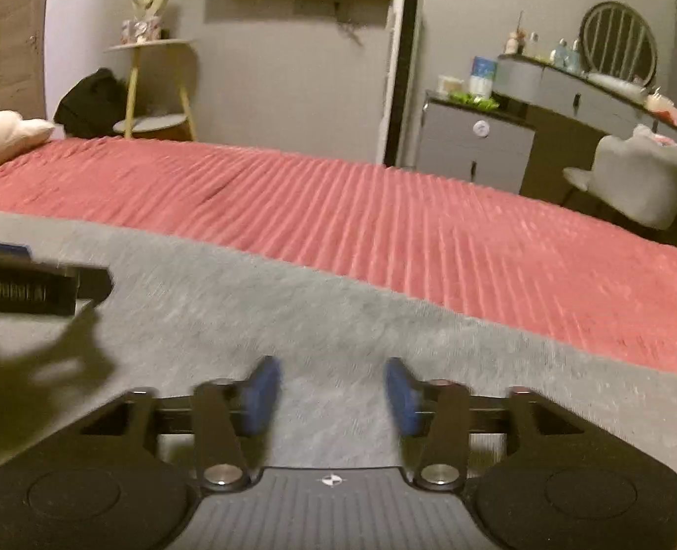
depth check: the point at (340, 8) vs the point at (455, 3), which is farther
The point at (340, 8).
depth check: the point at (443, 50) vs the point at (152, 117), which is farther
The point at (152, 117).
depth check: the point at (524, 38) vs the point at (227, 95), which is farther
The point at (227, 95).
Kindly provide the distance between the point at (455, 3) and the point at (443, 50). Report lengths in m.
0.24 m.
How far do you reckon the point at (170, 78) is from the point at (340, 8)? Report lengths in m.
0.99 m.
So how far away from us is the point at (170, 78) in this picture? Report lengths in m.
1.69 m.
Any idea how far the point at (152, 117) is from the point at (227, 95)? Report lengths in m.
0.43 m.
